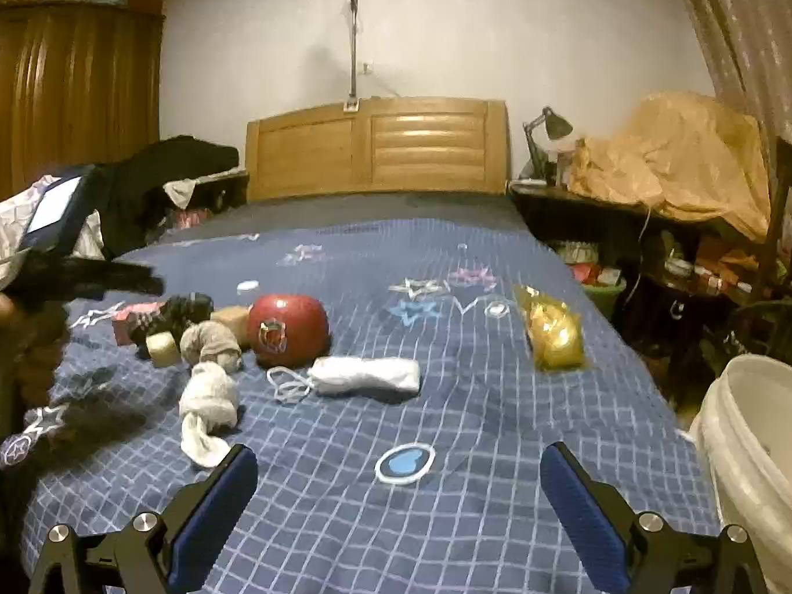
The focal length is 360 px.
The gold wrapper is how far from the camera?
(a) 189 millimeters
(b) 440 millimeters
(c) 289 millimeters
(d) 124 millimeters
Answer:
(c) 289 millimeters
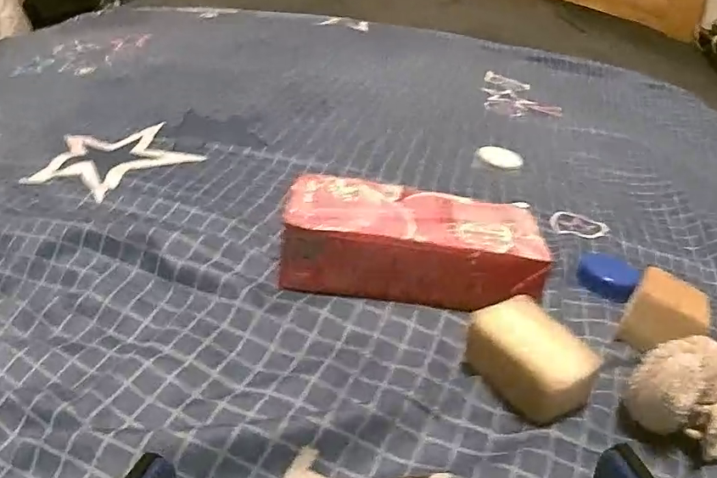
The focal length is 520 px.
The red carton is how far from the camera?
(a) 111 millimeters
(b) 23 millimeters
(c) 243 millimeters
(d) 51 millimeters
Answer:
(c) 243 millimeters
